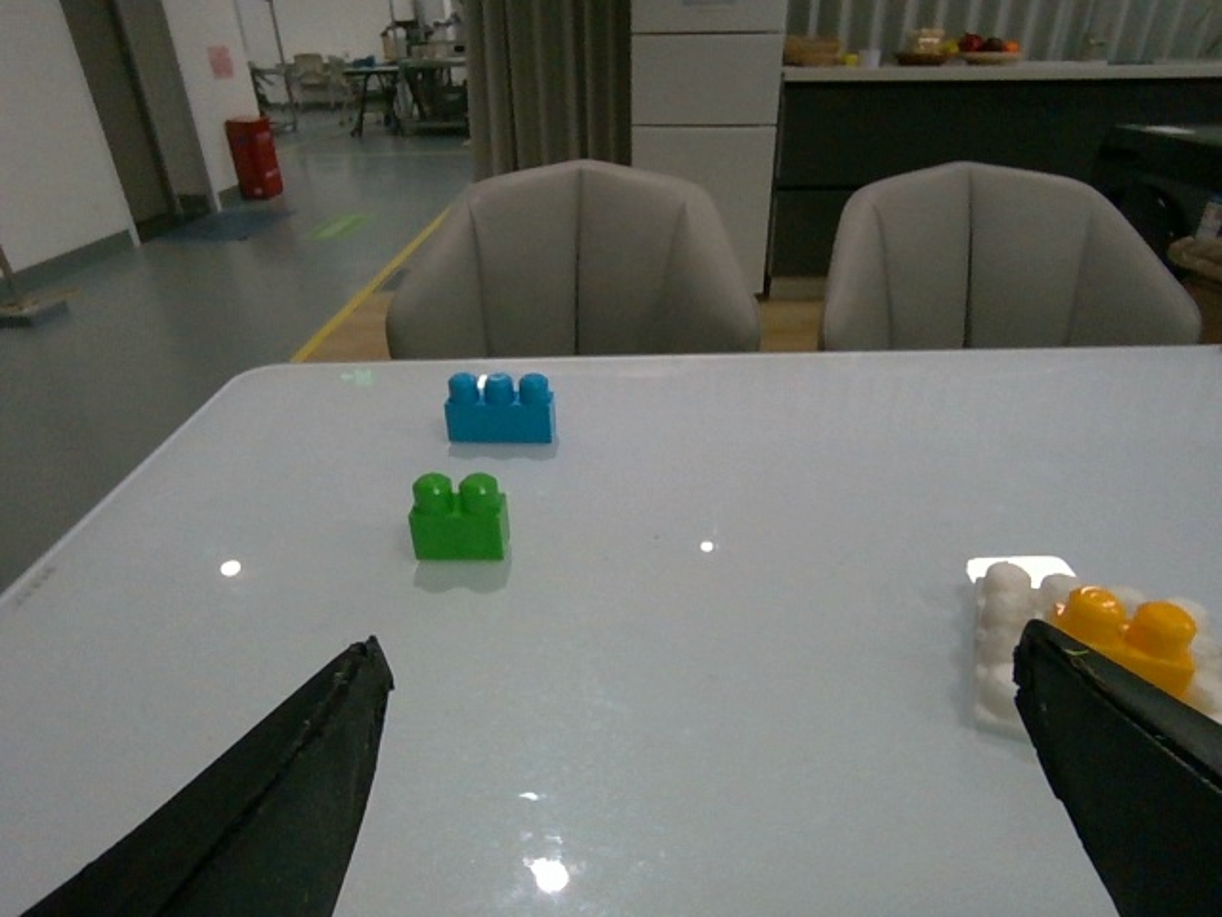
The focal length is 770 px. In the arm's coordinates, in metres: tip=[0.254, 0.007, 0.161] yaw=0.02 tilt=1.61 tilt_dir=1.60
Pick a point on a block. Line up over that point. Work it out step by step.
Block: pixel (1131, 637)
Going straight down, the gripper lands: below the picture
Gap right in the picture ≈ 0.269 m
Gap up in the picture ≈ 0.229 m
Picture right, in the arm's axes = (cos(yaw), sin(yaw)) = (cos(0.02), sin(0.02)) = (1.000, 0.020)
Picture up, in the arm's axes = (-sin(yaw), cos(yaw)) = (-0.020, 1.000)
Move = gap right · picture right + gap up · picture up = 0.269 · (1.000, 0.020) + 0.229 · (-0.020, 1.000) = (0.264, 0.234) m
Goal = tip + move = (0.254, 0.007) + (0.264, 0.234) = (0.518, 0.241) m
Length of the move = √(0.264² + 0.234²) = 0.353 m
Lined up to begin with (within 0.02 m)? 0.353 ≥ 0.02, so no
